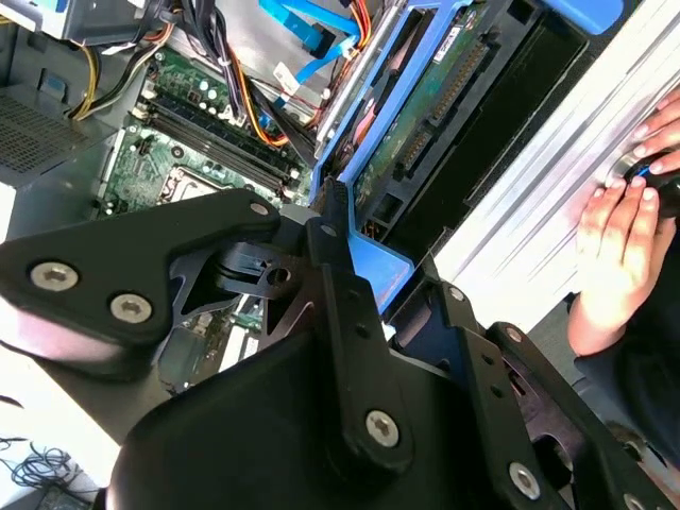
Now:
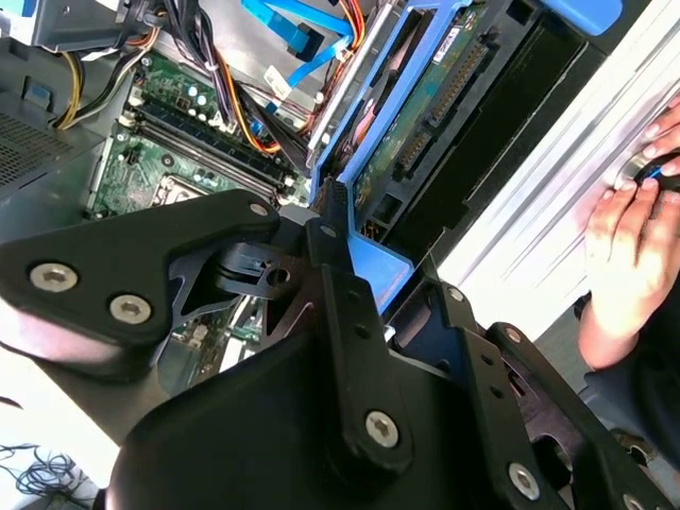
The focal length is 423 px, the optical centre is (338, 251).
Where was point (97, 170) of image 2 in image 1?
[108, 160]
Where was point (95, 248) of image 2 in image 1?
on the gripper
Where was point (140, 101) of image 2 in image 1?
[153, 94]
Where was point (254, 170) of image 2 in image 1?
[261, 162]
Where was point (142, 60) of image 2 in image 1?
[156, 54]
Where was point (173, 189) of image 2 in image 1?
[182, 180]
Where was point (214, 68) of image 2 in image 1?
[226, 63]
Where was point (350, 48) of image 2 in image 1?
[356, 47]
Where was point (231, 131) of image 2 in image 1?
[239, 124]
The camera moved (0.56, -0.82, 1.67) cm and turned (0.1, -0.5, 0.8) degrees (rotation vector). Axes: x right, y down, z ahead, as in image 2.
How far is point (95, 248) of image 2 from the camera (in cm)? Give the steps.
Same point in image 1: it moves with the camera, so can't triangulate
Estimated depth ≈ 7.5 cm
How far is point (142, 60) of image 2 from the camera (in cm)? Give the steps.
Same point in image 1: (156, 54)
Lens distortion: small
Corrected for the turn = (156, 54) rotated by (-0.1, 0.5, -0.8) degrees = (158, 58)
Shift in x = 158 − 142 = 16 px
Pixels from centre = 158 − 338 = -180 px
Depth = (focal length × move right − pixels from centre × move ahead) / shift = (423 × 0.56 − (-180) × 1.67) / 16 = (236.88 − (-300.6)) / 16 = 537.48 / 16 = 33.6 cm
